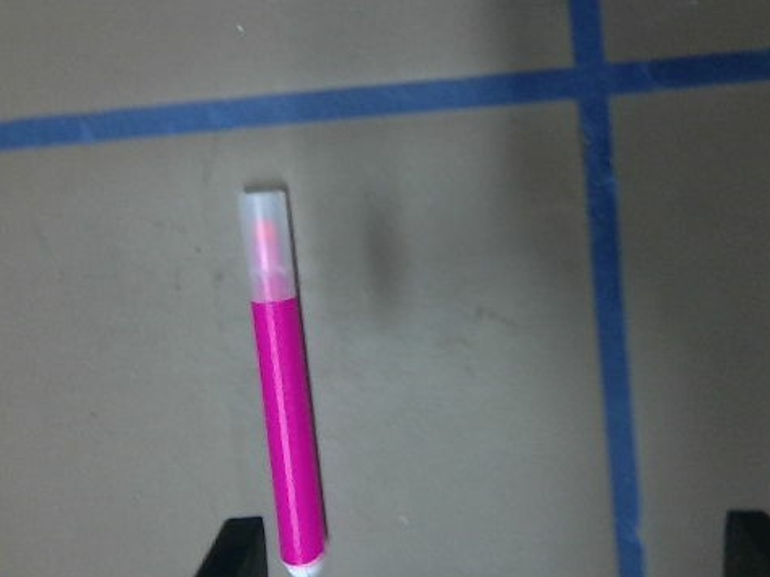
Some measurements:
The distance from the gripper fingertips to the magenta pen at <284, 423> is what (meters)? 0.110 meters
